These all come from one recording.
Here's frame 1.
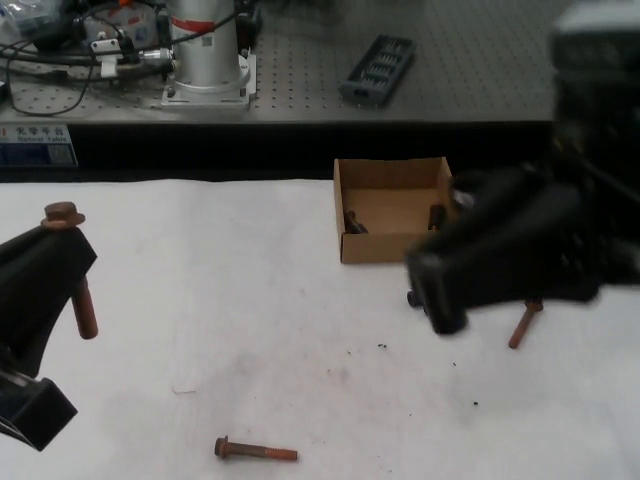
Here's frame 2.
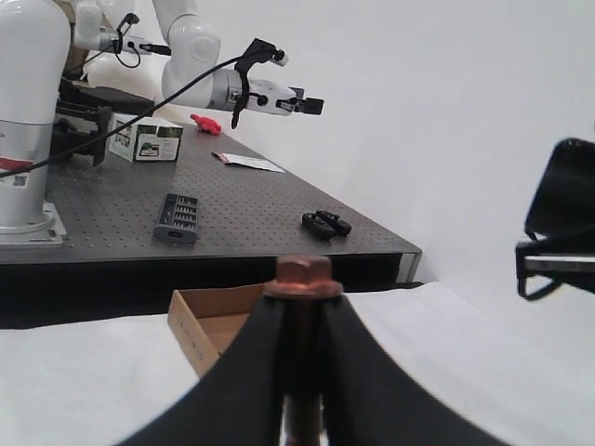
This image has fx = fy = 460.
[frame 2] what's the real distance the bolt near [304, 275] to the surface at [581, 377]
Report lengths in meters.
0.849 metres.
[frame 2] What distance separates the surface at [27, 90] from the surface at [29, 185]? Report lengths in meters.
0.131 metres.
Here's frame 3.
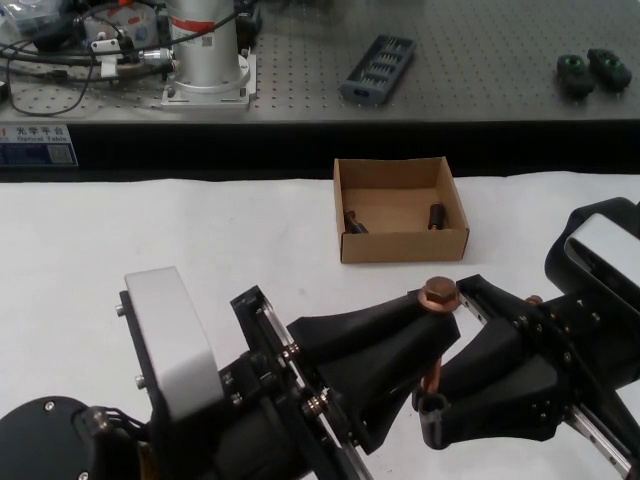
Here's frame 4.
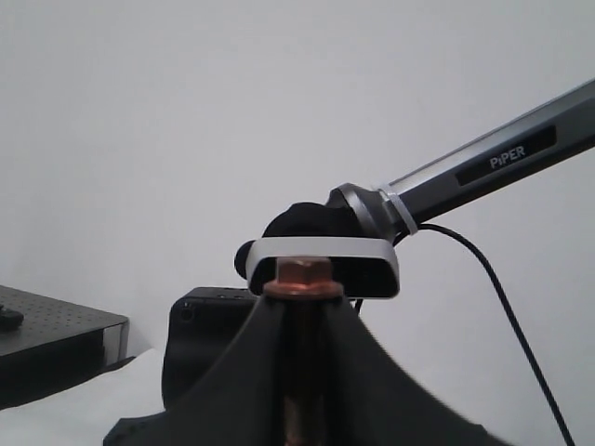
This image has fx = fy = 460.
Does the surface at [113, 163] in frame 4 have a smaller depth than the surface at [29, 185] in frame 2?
Nope.
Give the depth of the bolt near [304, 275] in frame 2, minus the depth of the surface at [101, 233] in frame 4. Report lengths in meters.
-0.787 metres.
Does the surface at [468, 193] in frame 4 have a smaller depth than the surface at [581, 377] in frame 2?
Yep.
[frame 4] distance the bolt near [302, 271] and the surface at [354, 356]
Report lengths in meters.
0.027 metres.
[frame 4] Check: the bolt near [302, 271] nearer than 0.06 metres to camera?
Nope.
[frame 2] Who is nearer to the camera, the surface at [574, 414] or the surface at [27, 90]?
The surface at [27, 90].
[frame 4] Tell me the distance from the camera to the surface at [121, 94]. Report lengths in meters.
0.874 metres.
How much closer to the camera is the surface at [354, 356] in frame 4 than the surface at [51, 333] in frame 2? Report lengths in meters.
0.455 metres.
